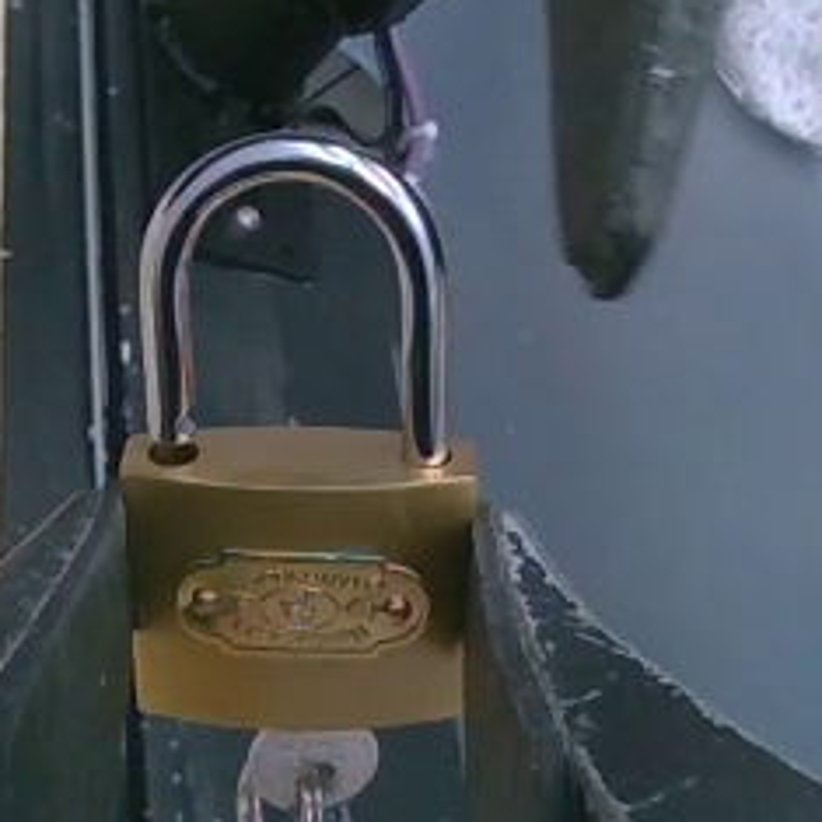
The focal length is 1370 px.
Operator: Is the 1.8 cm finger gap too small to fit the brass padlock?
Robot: yes
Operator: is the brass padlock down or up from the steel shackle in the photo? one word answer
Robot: down
